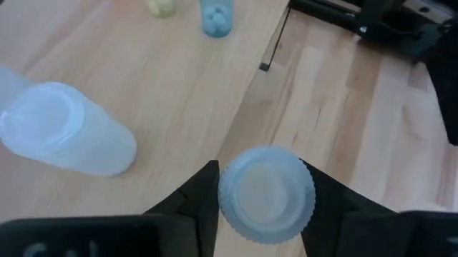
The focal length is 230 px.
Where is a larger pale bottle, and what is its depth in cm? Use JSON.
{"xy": [64, 128], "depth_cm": 9.1}
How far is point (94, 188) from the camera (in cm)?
13.8
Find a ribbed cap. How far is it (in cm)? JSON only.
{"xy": [266, 194], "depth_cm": 7.5}
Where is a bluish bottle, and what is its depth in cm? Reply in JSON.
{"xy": [217, 17], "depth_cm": 15.9}
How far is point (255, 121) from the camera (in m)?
0.314
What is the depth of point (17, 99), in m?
0.093
